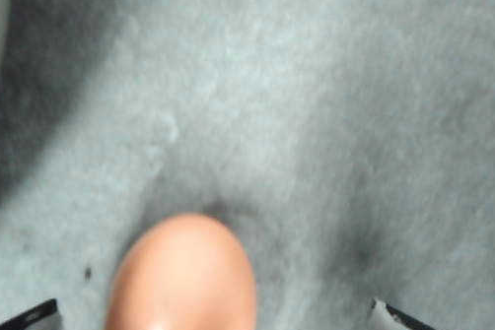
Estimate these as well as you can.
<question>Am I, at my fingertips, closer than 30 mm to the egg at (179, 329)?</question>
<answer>Yes.</answer>
